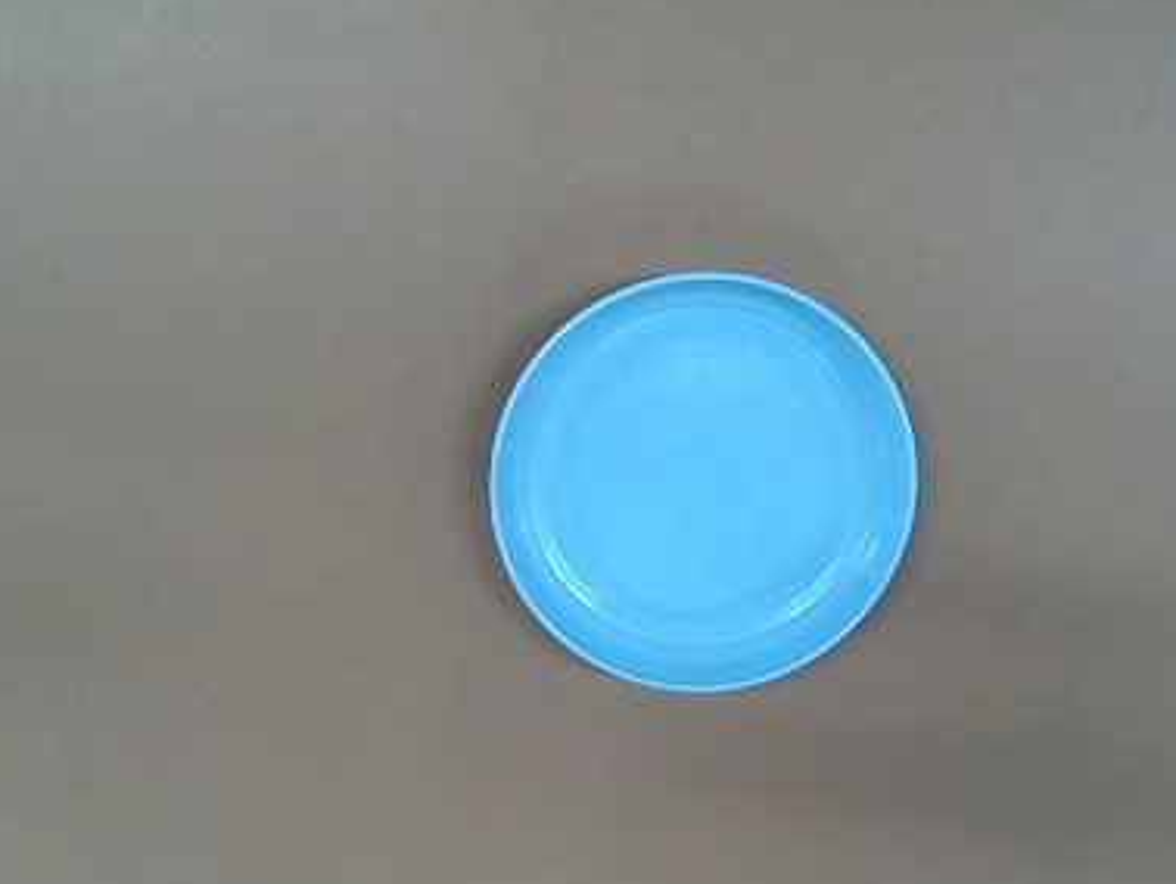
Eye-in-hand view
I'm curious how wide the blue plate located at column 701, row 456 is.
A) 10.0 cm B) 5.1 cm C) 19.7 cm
C) 19.7 cm

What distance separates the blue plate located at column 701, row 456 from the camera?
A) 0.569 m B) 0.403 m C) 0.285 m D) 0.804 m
A) 0.569 m

